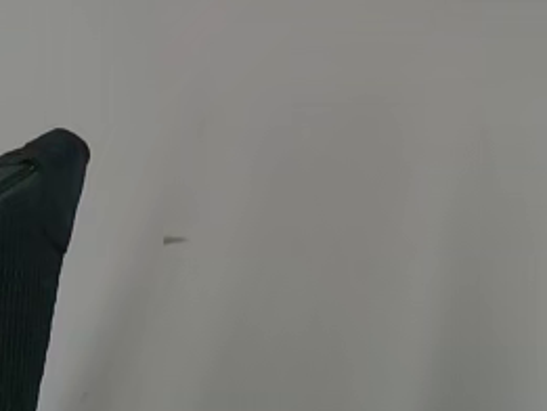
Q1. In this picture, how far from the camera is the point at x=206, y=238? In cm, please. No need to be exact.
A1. 24cm.

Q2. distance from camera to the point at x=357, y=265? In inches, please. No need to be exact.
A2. 9in.

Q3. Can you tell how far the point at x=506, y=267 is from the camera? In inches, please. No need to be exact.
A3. 9in.

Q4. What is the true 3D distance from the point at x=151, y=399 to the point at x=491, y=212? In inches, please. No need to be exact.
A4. 4in.

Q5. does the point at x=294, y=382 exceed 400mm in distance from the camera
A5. No.

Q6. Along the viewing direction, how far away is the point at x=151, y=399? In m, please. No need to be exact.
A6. 0.21m.

